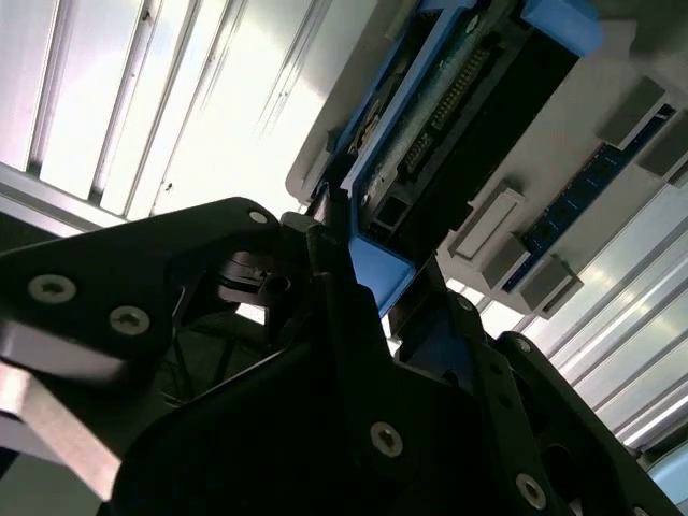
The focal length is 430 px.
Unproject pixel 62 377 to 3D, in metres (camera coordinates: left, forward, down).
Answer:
(0.040, 0.061, 0.018)

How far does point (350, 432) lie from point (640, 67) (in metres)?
0.129

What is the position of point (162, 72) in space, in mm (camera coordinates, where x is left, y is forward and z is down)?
(103, 245, -106)

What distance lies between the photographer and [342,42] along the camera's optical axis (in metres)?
0.236

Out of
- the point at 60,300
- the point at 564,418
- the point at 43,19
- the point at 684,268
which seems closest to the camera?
the point at 60,300

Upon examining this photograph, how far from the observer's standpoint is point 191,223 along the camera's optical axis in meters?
0.093

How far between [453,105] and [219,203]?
62mm

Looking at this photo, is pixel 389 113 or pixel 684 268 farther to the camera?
pixel 684 268

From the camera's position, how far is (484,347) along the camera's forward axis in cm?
10.0

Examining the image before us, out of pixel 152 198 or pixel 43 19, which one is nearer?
pixel 43 19

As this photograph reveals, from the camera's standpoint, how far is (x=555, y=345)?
344 millimetres

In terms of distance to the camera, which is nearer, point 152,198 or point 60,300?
point 60,300

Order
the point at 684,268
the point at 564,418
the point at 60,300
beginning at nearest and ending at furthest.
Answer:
the point at 60,300
the point at 564,418
the point at 684,268

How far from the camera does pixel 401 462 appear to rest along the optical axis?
61 mm

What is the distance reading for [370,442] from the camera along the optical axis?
0.202 ft

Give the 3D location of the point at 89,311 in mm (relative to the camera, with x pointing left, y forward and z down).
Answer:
(38, 63, 8)

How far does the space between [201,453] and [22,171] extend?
0.972 feet

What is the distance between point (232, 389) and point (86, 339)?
0.023 metres

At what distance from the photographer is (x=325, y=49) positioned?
0.238 m

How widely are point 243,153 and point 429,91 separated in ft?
0.578

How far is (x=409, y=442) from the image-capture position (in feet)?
0.213

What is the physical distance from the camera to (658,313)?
1.072 ft

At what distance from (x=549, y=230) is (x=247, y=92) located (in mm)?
202
